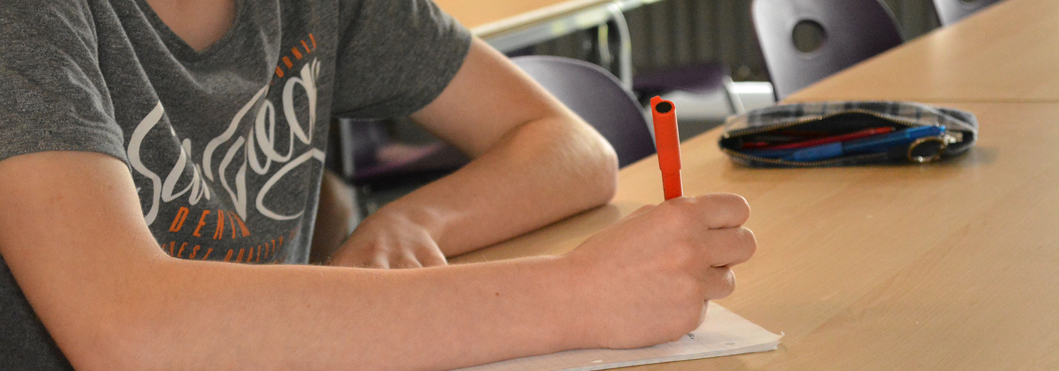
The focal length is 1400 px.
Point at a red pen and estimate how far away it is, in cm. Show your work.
Location: (667, 145)
Edge pixels: (660, 96), (673, 197)
Size in pixels = √((673 - 660)² + (197 - 96)²) = 102 px
Actual size ≈ 7.0 cm
Distance = focal length · actual size / size in pixels = 1400 · 7.0 / 102 = 96.1 cm
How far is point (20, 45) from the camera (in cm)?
95.4
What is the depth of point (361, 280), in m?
0.953
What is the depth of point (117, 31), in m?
1.054
